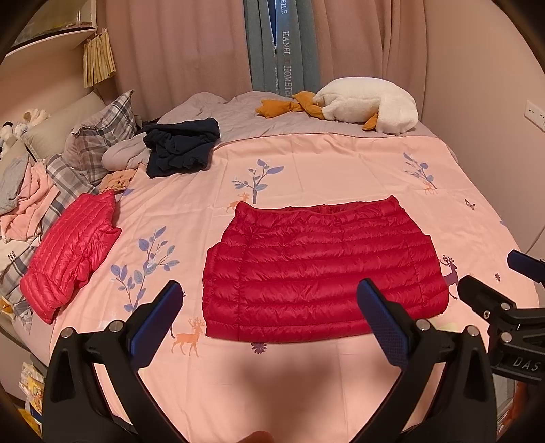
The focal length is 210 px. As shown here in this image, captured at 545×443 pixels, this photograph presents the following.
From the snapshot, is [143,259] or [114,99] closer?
[143,259]

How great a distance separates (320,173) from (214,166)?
1.249 ft

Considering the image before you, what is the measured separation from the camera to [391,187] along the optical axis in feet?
1.859

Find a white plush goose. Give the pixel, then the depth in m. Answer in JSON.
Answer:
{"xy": [368, 105], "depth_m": 0.712}

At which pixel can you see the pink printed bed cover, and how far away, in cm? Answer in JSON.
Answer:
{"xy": [272, 375], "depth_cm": 26.5}

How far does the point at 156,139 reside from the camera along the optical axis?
0.674 meters

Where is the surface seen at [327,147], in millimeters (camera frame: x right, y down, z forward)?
(206, -274, 717)

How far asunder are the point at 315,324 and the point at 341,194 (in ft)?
1.267

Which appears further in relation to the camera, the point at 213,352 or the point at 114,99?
the point at 114,99

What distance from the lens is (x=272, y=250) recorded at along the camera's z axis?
0.350 m

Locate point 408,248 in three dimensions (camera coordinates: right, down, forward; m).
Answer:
(0.257, 0.050, 0.330)

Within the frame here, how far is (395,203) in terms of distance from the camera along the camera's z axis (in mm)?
423

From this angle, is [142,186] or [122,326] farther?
[142,186]

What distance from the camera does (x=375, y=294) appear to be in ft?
0.294

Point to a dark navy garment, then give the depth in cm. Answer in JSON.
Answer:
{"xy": [180, 146], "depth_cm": 67.5}

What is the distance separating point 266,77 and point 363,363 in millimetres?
1491

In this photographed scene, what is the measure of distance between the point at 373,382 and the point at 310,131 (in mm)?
767

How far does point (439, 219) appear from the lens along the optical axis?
452 millimetres

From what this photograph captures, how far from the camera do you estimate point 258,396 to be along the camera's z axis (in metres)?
0.238

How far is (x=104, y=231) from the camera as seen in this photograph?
475mm
